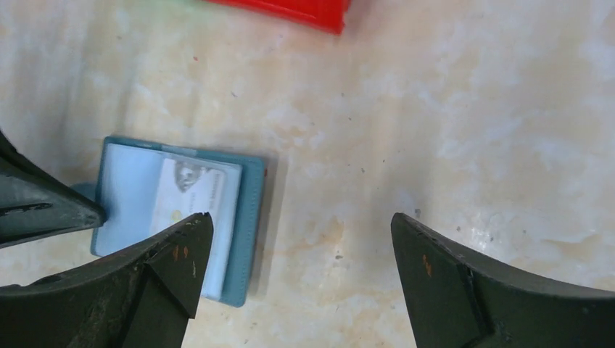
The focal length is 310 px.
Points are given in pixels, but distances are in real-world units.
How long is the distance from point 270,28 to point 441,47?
12.2cm

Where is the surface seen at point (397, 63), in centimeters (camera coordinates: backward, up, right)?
(-20.8, 7.5, 6.0)

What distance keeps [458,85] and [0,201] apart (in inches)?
12.73

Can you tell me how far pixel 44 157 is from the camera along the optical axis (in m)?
0.293

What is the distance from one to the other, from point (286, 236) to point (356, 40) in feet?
0.480

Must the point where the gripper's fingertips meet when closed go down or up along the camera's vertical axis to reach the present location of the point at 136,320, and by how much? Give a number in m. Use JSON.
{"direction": "down", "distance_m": 0.018}

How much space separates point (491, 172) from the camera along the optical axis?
0.190 m

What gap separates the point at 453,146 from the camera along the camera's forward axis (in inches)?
7.75

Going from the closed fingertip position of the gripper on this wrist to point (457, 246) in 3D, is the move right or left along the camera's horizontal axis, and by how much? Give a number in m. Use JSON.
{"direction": "right", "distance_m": 0.052}

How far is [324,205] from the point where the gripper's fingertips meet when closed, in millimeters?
71

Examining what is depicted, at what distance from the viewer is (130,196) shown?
245 mm

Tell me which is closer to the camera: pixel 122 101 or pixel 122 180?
pixel 122 180

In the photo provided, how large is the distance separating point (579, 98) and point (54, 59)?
0.420m

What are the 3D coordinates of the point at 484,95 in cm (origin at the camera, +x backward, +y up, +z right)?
(-19.3, 5.0, 11.0)

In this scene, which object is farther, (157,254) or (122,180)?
(122,180)

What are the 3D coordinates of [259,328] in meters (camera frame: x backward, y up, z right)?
(-0.228, -0.112, -0.035)

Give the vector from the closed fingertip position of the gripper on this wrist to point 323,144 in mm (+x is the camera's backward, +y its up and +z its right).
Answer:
(-71, 42, 15)

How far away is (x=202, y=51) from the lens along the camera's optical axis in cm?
25.0

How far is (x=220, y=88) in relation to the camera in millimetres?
244

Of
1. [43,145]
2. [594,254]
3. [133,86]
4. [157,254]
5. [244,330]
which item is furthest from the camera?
[43,145]

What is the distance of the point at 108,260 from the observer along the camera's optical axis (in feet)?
0.292

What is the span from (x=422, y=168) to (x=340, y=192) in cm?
5.6

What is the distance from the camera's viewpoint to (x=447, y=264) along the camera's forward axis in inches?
3.54

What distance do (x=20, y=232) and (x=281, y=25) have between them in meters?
0.247

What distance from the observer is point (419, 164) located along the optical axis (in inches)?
7.96

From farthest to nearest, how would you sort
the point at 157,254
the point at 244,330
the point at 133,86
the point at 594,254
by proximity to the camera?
the point at 133,86 → the point at 244,330 → the point at 594,254 → the point at 157,254

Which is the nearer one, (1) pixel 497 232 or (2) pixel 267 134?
(1) pixel 497 232
